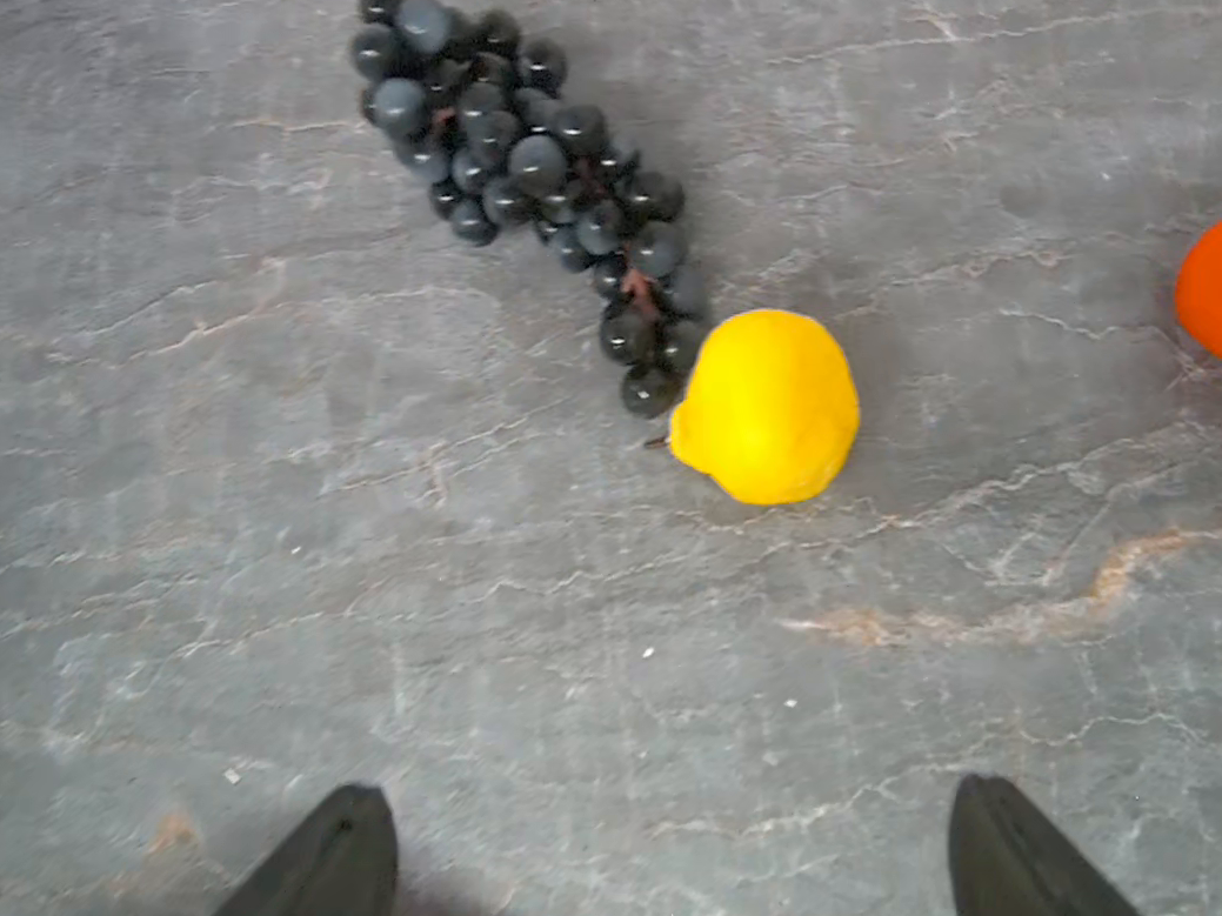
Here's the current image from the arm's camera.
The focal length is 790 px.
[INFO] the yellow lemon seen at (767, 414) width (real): 4.9 cm
